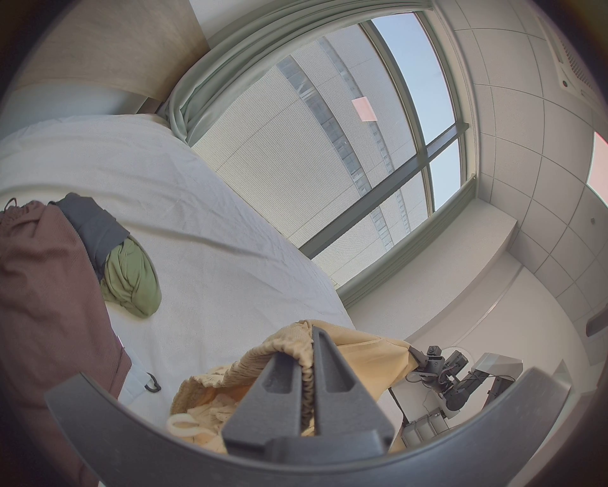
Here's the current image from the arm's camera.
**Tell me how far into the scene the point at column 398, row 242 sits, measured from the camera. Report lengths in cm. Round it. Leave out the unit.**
184

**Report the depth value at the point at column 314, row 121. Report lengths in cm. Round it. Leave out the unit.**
101

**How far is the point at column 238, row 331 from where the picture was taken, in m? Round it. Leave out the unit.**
0.35

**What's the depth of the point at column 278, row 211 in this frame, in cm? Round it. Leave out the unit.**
133

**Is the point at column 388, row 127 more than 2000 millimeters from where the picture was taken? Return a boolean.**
false

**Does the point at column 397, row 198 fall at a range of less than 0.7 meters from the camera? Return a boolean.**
false

